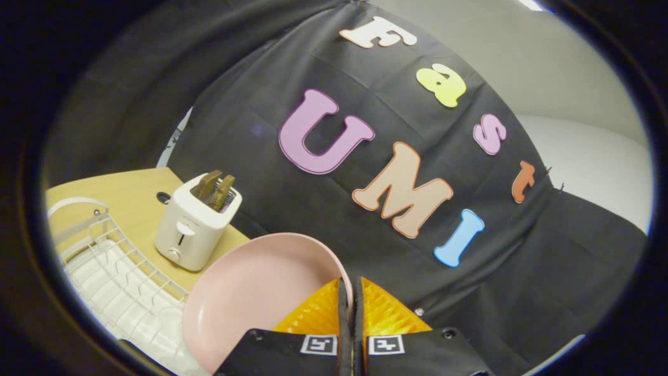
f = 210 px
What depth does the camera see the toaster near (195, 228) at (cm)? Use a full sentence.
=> The toaster near (195, 228) is at a depth of 30.0 cm.
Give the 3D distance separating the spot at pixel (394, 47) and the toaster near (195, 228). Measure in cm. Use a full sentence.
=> The vector from the spot at pixel (394, 47) to the toaster near (195, 228) has a length of 103.7 cm.
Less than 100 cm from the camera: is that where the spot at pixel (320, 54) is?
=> Yep
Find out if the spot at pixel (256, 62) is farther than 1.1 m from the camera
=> Nope
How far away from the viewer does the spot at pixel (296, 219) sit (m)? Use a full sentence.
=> Looking through the camera, the spot at pixel (296, 219) is about 0.733 m away.
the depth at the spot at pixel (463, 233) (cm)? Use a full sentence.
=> The spot at pixel (463, 233) sits 75.3 cm from the camera.
